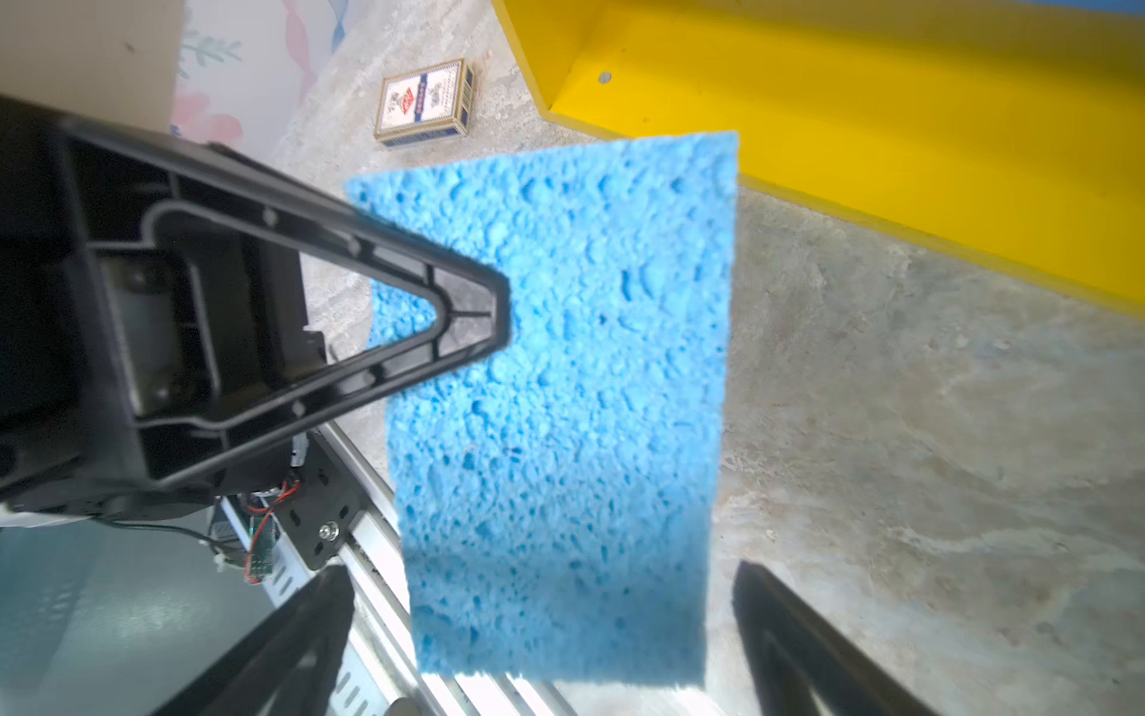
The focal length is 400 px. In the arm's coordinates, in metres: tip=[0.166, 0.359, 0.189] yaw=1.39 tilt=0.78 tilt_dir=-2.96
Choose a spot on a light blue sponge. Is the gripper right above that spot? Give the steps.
Light blue sponge: at (558, 403)
Going straight down, the gripper lands at: (540, 584)
Gap right in the picture: about 0.010 m
Gap up in the picture: about 0.037 m
Picture right, in the arm's axes = (cos(yaw), sin(yaw)) = (cos(1.39), sin(1.39)) = (0.180, 0.984)
Picture up, in the arm's axes = (-sin(yaw), cos(yaw)) = (-0.984, 0.180)
Move = gap right * picture right + gap up * picture up = 0.010 * (0.180, 0.984) + 0.037 * (-0.984, 0.180) = (-0.035, 0.017) m
Target = tip + move = (0.166, 0.359) + (-0.035, 0.017) = (0.131, 0.376) m
Distance to move = sqrt((-0.035)^2 + 0.017^2) = 0.039 m
Lined up (within 0.02 m)? 0.039 >= 0.02, so no
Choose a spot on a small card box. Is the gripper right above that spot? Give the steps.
Small card box: at (424, 102)
Going straight down, the gripper lands at: (540, 584)
Gap right in the picture: about -0.156 m
Gap up in the picture: about 0.320 m
Picture right, in the arm's axes = (cos(yaw), sin(yaw)) = (cos(1.39), sin(1.39)) = (0.180, 0.984)
Picture up, in the arm's axes = (-sin(yaw), cos(yaw)) = (-0.984, 0.180)
Move = gap right * picture right + gap up * picture up = -0.156 * (0.180, 0.984) + 0.320 * (-0.984, 0.180) = (-0.343, -0.096) m
Target = tip + move = (0.166, 0.359) + (-0.343, -0.096) = (-0.177, 0.263) m
Distance to move = sqrt((-0.343)^2 + (-0.096)^2) = 0.356 m
Lined up (within 0.02 m)? 0.356 >= 0.02, so no
